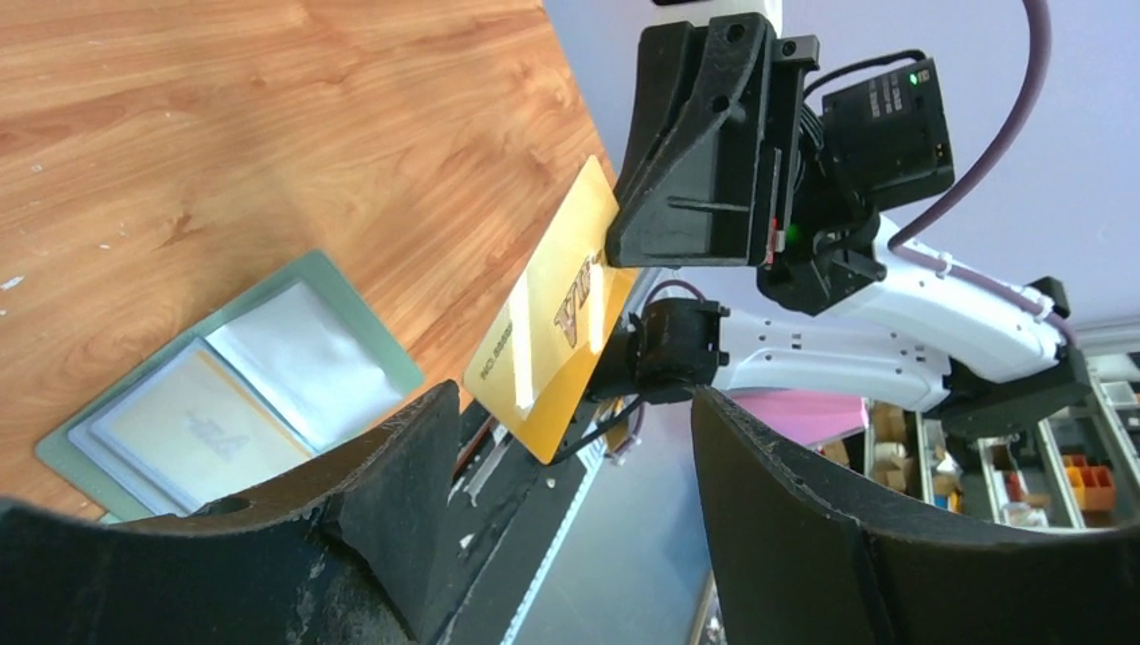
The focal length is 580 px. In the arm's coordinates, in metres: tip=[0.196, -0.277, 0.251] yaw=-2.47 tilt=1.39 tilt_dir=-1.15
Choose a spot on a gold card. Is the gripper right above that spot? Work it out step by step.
Gold card: at (528, 372)
Going straight down, the gripper lands at: (512, 407)
Error right in the picture ≈ 0.004 m
Error up in the picture ≈ 0.010 m
Picture right, in the arm's axes = (cos(yaw), sin(yaw)) = (cos(-2.47), sin(-2.47)) = (-0.783, -0.622)
Picture up, in the arm's axes = (-sin(yaw), cos(yaw)) = (0.622, -0.783)
Move = error right × picture right + error up × picture up = 0.004 × (-0.783, -0.622) + 0.010 × (0.622, -0.783) = (0.003, -0.010) m
Goal = tip + move = (0.196, -0.277) + (0.003, -0.010) = (0.199, -0.287) m
Distance to move = √(0.003² + (-0.010)²) = 0.010 m
Lined up (within 0.02 m)? 0.010 < 0.02, so yes
